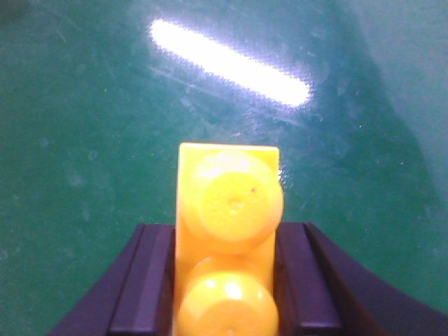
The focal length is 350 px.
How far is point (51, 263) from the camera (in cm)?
26.8
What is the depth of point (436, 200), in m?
0.32
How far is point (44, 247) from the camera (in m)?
0.27
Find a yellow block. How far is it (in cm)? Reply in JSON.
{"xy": [229, 190], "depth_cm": 9.2}
